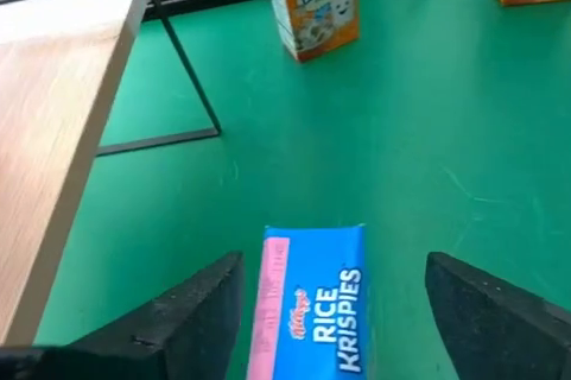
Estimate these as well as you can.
the on-screen vertical direction for getting the blue carton @ (306, 362) to the orange cereal box @ (315, 6) is up
the orange cereal box @ (315, 6) is the destination; in depth from the camera, the blue carton @ (306, 362) goes farther
